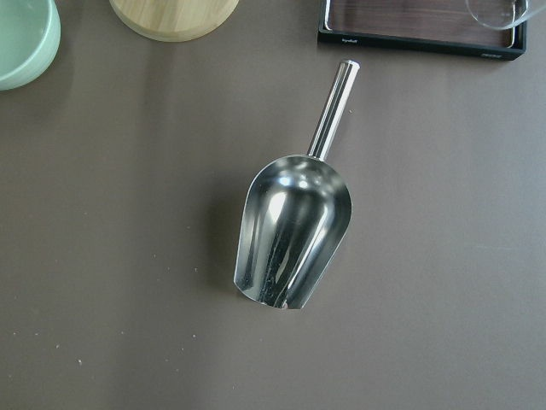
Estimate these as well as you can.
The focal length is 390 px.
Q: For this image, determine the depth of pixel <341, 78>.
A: About 35cm.
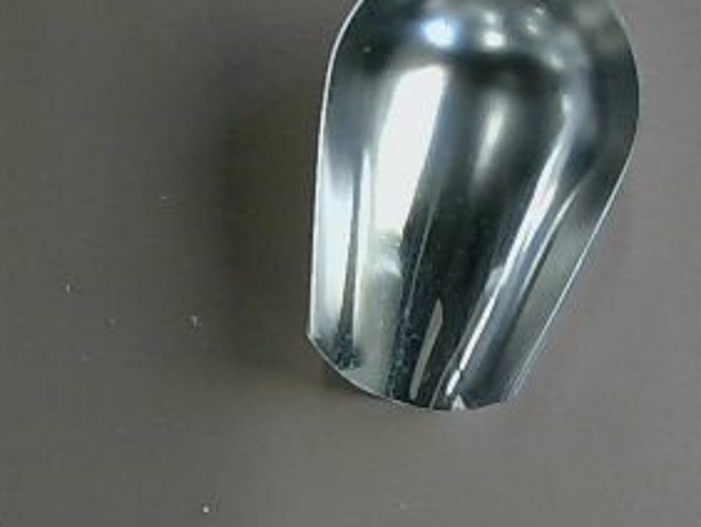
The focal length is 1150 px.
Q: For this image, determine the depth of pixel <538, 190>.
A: About 36cm.
